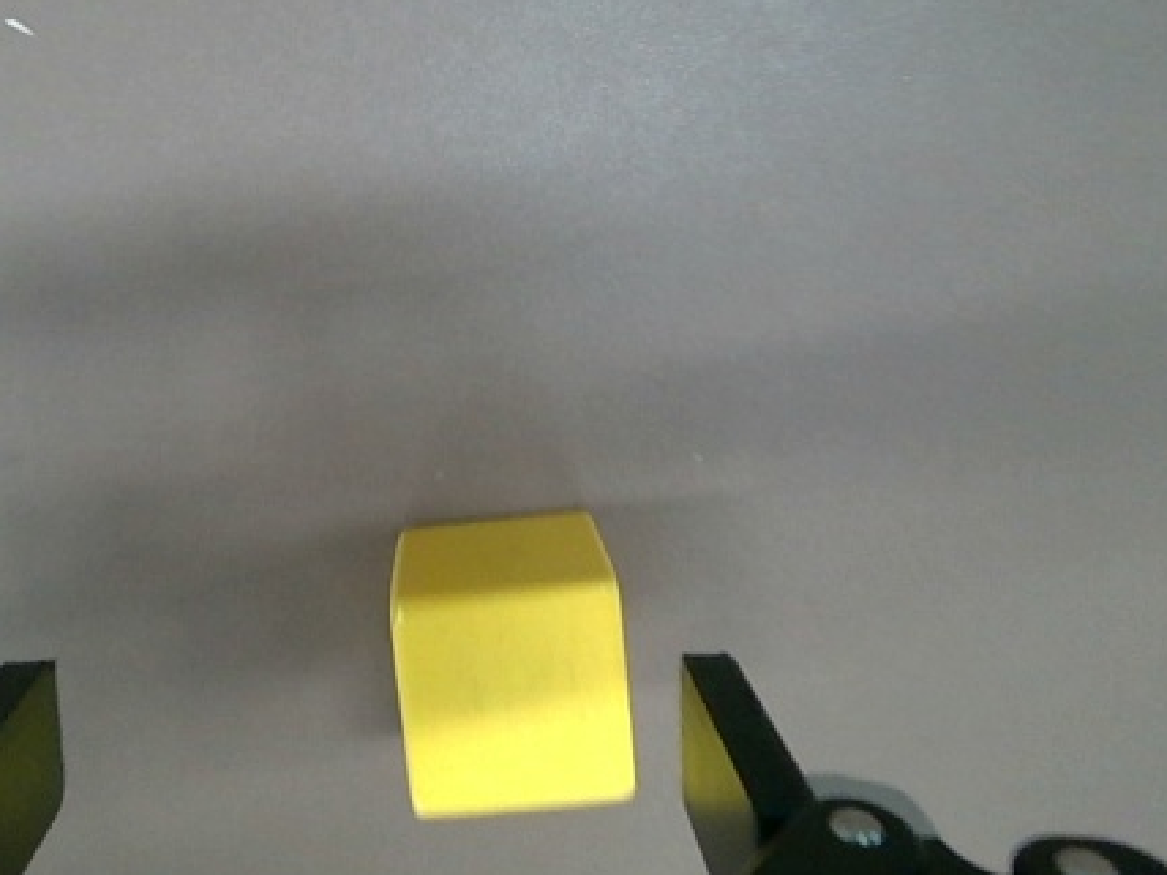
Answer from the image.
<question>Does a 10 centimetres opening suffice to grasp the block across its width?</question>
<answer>yes</answer>
